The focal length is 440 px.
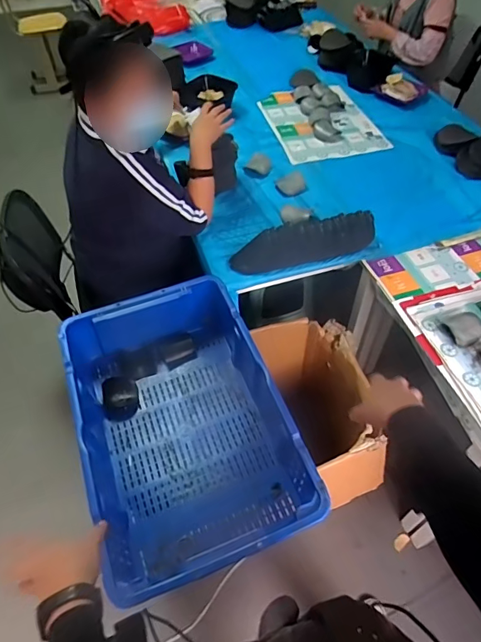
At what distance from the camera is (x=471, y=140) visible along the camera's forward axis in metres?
1.656

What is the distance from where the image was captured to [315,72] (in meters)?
2.199

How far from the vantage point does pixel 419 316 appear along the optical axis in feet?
3.721

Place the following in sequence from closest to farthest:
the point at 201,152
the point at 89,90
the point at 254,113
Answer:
the point at 89,90, the point at 201,152, the point at 254,113

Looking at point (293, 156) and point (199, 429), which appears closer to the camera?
point (199, 429)

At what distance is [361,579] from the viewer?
57.38 inches

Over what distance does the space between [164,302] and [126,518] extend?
0.531 m

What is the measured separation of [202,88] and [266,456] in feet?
5.279

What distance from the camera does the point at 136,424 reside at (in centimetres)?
112.3

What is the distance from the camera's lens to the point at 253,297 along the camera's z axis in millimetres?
1935

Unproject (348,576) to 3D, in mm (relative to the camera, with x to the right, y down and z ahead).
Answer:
(351, 833, 1451)

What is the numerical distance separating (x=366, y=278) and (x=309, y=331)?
0.767 feet

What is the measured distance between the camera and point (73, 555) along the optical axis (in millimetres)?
550

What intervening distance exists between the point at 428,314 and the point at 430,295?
8.3cm

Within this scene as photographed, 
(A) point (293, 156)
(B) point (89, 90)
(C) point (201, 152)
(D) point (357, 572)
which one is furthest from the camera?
(A) point (293, 156)

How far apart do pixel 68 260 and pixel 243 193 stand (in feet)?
2.482

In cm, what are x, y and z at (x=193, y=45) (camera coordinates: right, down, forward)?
(-25.7, -149.8, 242.5)

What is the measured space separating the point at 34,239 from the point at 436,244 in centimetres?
132.6

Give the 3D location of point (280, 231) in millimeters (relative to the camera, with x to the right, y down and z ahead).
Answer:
(108, -242, 1203)

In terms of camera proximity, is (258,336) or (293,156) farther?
(293,156)

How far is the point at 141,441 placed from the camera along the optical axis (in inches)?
43.14

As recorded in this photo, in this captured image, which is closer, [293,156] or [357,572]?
[357,572]

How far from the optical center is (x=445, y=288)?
47.22 inches
